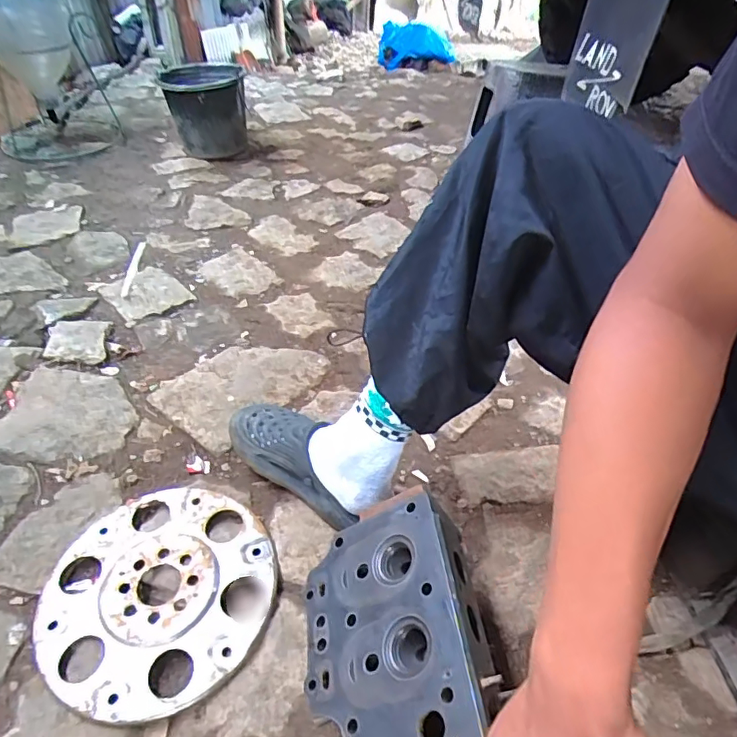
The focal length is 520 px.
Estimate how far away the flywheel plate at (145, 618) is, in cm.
62.0
